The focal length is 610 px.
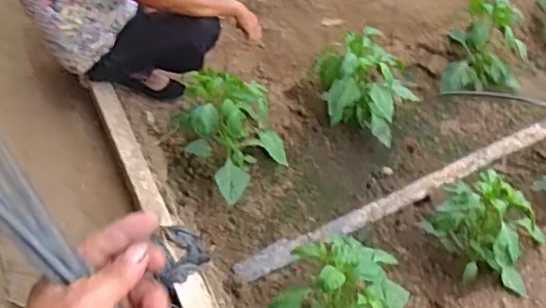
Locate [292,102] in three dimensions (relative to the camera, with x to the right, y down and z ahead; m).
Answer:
(0.063, -0.166, 1.947)

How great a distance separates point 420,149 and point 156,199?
0.845m

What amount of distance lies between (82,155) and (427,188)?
3.456ft

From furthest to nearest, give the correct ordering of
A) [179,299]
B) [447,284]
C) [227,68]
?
[227,68] → [447,284] → [179,299]

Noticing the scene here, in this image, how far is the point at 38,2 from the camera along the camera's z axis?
1.738 meters

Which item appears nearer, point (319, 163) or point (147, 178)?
point (147, 178)

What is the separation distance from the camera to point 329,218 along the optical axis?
70.23 inches

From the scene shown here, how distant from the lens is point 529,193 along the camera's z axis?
70.02 inches

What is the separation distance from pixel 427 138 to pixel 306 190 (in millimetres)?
440

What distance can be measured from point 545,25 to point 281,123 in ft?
3.264

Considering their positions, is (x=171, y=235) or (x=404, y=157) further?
(x=404, y=157)

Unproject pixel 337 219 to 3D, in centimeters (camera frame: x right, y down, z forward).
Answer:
(18.9, 19.2, 177.3)

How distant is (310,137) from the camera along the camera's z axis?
1.965m

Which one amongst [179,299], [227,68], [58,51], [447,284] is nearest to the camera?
[179,299]

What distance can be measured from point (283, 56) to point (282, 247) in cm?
73.2

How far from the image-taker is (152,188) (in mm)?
1657

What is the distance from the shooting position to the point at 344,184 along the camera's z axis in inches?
73.48

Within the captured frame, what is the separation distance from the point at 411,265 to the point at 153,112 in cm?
92.8

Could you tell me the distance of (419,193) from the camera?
182.8 cm

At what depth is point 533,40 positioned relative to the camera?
2134 millimetres

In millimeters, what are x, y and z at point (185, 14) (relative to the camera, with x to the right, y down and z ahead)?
(-253, -408, 1799)

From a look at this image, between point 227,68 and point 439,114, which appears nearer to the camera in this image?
point 439,114

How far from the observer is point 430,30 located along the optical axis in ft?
7.226
